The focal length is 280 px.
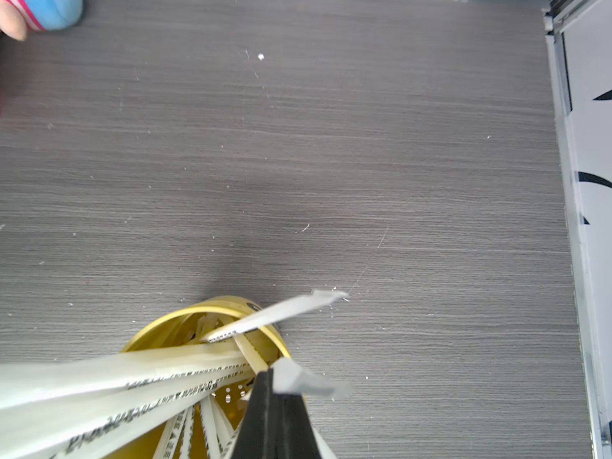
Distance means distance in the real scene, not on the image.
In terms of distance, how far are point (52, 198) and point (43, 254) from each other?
0.192 ft

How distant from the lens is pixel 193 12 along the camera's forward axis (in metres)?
0.341

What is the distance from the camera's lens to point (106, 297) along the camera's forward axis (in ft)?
0.921

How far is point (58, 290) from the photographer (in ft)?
0.899

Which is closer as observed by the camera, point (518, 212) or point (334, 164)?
point (334, 164)

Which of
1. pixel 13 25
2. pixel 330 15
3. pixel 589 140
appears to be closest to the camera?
pixel 13 25

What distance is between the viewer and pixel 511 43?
0.409 m

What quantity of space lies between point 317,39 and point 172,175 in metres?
0.248

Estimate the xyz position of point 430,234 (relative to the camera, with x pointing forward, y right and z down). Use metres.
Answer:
(0.348, 0.147, 0.005)

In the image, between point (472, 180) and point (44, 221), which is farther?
point (472, 180)

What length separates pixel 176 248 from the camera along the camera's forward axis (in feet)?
0.980

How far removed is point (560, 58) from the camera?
418 millimetres

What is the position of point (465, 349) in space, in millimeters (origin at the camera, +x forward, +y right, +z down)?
(335, 179, 127)

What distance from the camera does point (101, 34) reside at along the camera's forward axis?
31.7 centimetres

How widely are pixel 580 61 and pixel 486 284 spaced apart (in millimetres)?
344

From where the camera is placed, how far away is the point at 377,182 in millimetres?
346

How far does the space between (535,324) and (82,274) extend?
1.704 ft

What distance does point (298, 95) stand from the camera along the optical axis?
1.139ft

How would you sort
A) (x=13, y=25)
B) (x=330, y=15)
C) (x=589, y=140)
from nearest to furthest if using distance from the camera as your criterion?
(x=13, y=25), (x=330, y=15), (x=589, y=140)

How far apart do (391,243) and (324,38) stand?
0.860 feet

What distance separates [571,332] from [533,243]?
10.4cm

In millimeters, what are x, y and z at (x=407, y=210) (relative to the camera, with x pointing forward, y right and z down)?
(348, 120, -22)

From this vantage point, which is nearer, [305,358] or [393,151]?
[305,358]
